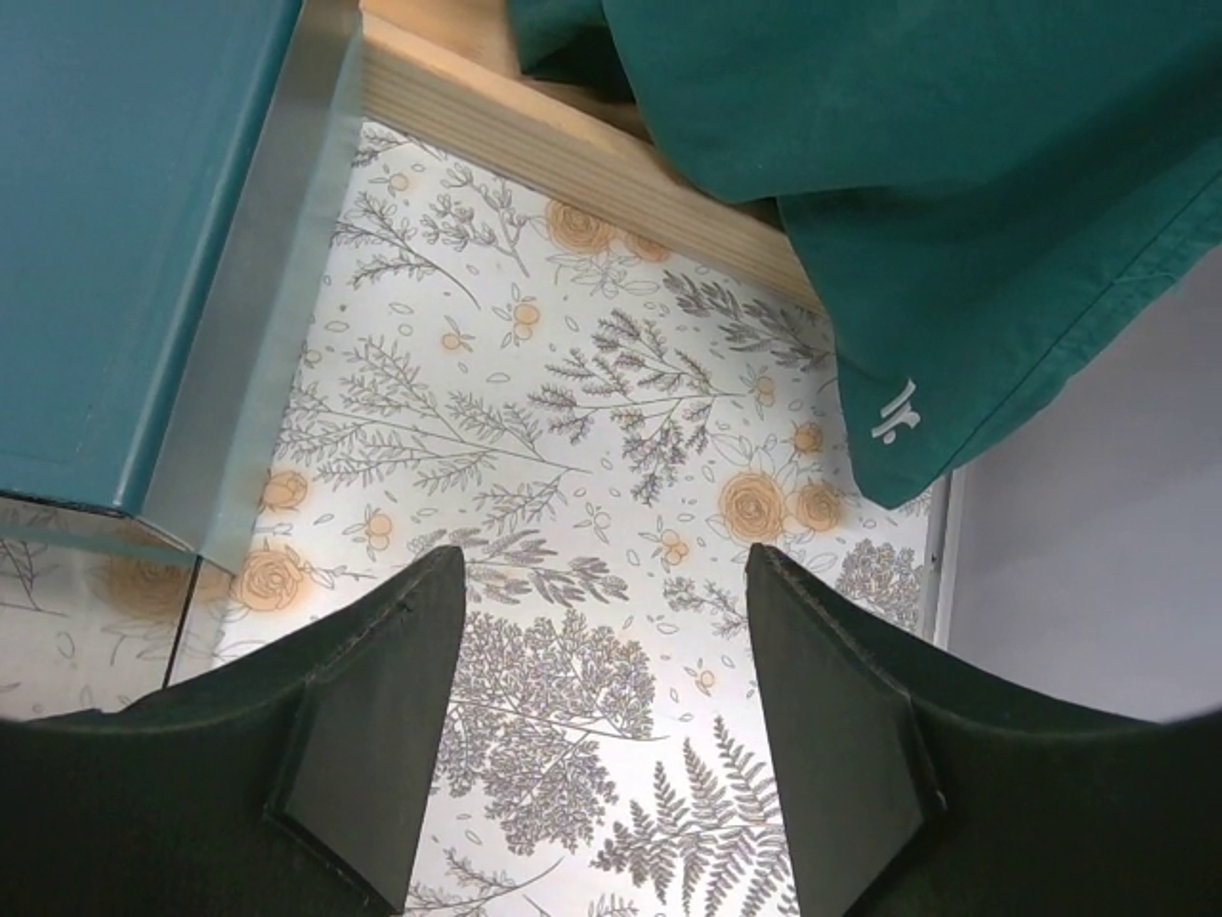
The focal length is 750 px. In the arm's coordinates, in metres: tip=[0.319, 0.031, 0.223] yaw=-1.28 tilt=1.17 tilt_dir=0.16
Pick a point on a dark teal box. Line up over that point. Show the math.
Dark teal box: at (180, 132)
Going straight down, the gripper lands at: (471, 629)
Offset right in the picture ≈ -0.103 m
Offset up in the picture ≈ 0.114 m
Picture right, in the arm's axes = (cos(yaw), sin(yaw)) = (cos(-1.28), sin(-1.28)) = (0.287, -0.958)
Picture up, in the arm's axes = (-sin(yaw), cos(yaw)) = (0.958, 0.287)
Move = offset right * picture right + offset up * picture up = -0.103 * (0.287, -0.958) + 0.114 * (0.958, 0.287) = (0.080, 0.131) m
Target = tip + move = (0.319, 0.031) + (0.080, 0.131) = (0.399, 0.162) m
Distance to move = sqrt(0.080^2 + 0.131^2) = 0.153 m
Already lined up (within 0.02 m)? 0.153 >= 0.02, so no
